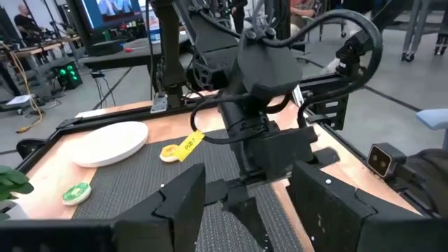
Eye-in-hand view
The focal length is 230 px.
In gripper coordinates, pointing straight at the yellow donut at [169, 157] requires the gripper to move down.
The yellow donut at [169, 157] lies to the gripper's left.
